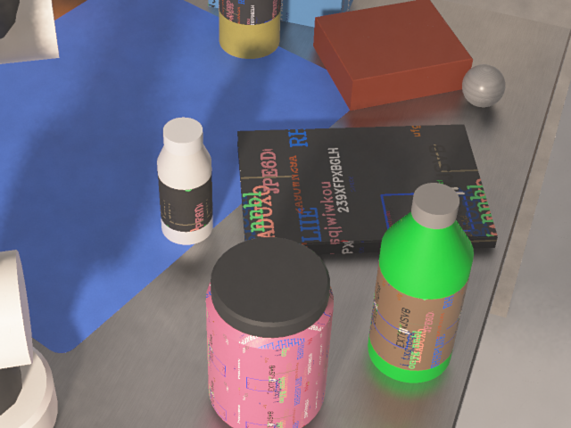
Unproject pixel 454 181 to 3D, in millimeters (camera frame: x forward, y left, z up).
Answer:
(941, -144, 28)

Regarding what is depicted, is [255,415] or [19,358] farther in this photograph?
[255,415]

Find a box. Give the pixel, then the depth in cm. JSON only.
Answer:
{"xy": [391, 53], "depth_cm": 102.8}

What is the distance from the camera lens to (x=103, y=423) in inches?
30.49

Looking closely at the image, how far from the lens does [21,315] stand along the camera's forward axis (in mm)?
668

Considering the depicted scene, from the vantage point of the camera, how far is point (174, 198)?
861mm

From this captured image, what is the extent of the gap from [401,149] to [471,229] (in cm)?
10.9

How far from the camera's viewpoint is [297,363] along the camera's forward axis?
71.2 centimetres

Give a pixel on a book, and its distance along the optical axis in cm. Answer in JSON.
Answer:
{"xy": [354, 183], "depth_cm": 93.6}

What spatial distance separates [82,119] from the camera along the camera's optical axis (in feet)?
3.293

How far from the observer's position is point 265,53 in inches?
42.34

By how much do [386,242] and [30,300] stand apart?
0.289 m

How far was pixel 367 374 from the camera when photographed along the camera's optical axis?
81.1 centimetres

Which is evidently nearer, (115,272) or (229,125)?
(115,272)

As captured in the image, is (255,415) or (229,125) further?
(229,125)

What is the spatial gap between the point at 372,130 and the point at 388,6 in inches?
6.43

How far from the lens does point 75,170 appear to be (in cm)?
95.5

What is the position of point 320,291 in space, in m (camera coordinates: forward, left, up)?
(0.703, -0.022, -0.049)

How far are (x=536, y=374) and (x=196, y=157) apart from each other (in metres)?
1.010
